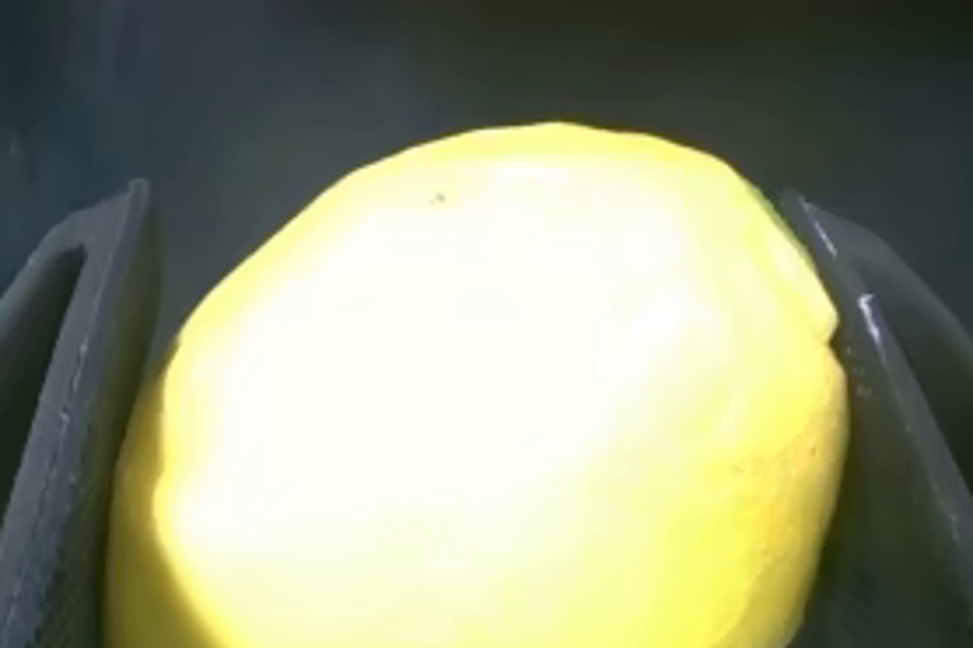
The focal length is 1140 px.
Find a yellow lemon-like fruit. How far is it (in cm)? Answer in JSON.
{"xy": [481, 471], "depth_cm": 8.7}
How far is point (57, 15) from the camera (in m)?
0.20
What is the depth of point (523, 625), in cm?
8.8
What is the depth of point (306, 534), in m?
0.09
